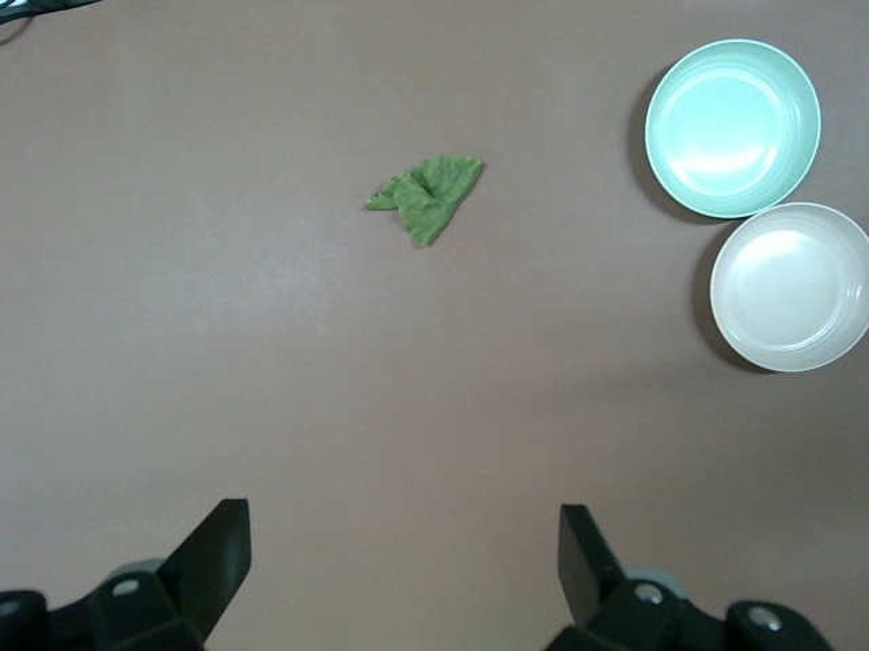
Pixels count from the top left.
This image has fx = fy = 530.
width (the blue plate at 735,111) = 19.6cm
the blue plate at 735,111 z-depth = 61.3cm
